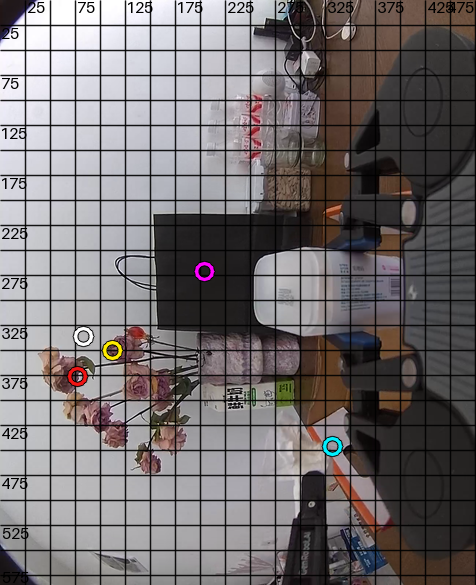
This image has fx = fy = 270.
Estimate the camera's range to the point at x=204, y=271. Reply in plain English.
That's 542 mm.

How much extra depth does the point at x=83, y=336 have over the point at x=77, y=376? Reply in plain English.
Estimated 238 mm.

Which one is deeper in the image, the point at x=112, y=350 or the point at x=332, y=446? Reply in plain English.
The more distant is the point at x=112, y=350.

